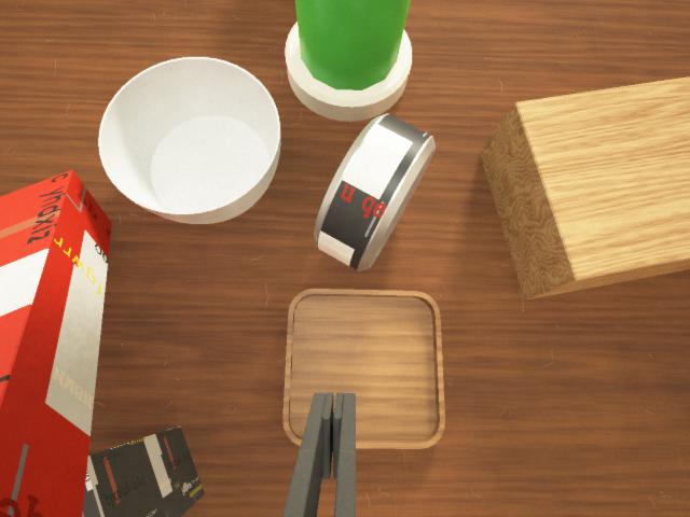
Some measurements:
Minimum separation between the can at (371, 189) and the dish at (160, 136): 4.2 centimetres
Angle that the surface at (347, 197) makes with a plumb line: 57°
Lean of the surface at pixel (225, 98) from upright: 19°
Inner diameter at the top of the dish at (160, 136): 10.1 centimetres
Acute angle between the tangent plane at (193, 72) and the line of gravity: 8°
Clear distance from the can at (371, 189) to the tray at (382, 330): 1.4 centimetres
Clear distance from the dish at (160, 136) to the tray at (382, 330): 6.1 centimetres
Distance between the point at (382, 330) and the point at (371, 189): 9.9 centimetres
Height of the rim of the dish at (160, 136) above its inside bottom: 4.3 centimetres
